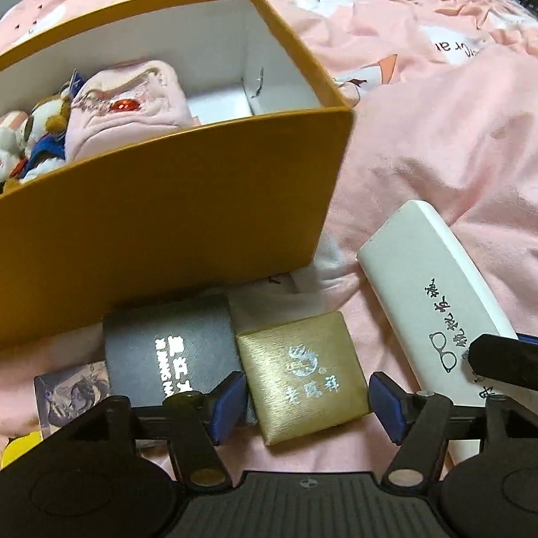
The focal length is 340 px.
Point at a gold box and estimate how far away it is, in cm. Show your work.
Location: (302, 373)
Edges: (249, 391), (358, 361)
Apparent span = √((358 − 249)² + (391 − 361)²) = 113 px
Physical span ≈ 5.2 cm
Depth = focal length × physical span / apparent span = 340 × 5.2 / 113 = 15.6 cm
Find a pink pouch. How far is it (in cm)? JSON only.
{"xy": [126, 107], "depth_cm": 18.0}
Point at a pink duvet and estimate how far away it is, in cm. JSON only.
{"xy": [510, 156], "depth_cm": 14.2}
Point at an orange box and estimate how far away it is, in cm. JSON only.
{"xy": [140, 215], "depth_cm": 11.3}
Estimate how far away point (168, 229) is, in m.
0.128
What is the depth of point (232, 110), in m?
0.247
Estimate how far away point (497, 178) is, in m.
0.145
